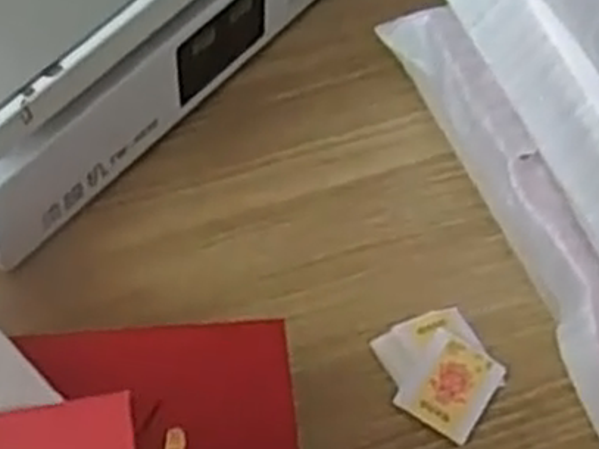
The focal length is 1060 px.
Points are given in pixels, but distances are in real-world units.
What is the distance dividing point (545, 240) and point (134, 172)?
0.891 feet

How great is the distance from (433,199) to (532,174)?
0.088 metres

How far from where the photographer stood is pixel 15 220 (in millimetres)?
626

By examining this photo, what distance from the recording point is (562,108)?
1.954 feet

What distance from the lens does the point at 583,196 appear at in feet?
1.910

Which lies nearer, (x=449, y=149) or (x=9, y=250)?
(x=9, y=250)

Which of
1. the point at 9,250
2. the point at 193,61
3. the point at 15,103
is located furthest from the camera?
the point at 193,61

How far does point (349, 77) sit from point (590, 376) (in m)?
0.301

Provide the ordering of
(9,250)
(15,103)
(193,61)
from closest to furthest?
(15,103) < (9,250) < (193,61)

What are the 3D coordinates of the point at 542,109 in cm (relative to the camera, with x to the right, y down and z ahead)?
(13.7, -6.5, 60.9)

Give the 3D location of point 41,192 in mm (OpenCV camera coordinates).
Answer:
(-156, -20, 634)

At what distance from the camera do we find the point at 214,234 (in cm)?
69.5

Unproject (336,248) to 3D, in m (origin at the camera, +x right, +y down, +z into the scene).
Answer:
(0.024, 0.015, 0.690)

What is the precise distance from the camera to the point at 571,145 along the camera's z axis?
590 mm

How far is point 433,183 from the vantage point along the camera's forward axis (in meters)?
0.719

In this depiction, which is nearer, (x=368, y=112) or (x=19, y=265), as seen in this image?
(x=19, y=265)

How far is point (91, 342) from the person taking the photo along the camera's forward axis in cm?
56.3

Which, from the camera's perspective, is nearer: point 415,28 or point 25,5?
point 25,5

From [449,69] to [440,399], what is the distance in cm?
21.5

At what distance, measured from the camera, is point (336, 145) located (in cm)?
74.5

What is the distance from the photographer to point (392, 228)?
0.697 metres

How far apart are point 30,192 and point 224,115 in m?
0.176

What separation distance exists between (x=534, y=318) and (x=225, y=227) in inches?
8.02
